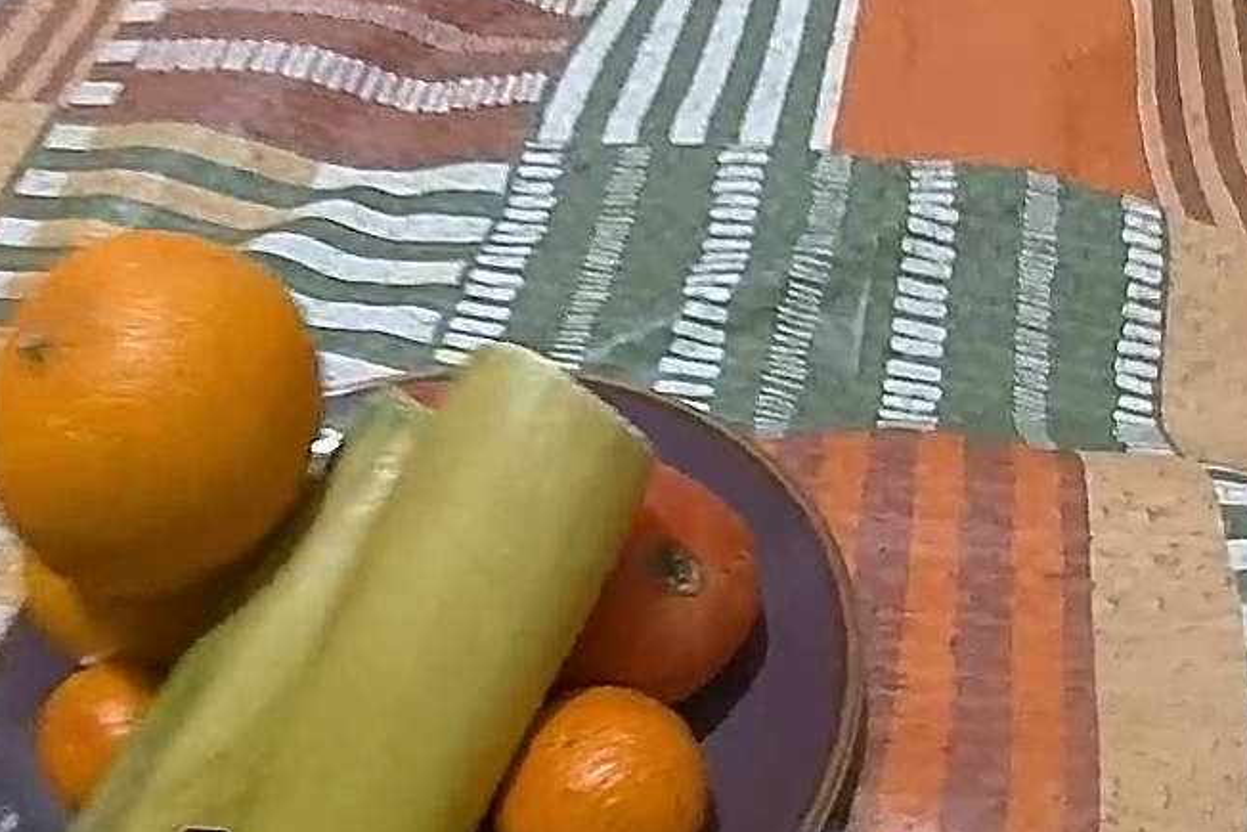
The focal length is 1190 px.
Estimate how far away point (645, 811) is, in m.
0.184
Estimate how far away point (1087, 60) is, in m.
0.375
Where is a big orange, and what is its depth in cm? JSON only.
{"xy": [152, 393], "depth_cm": 18.3}
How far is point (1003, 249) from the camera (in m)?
0.331
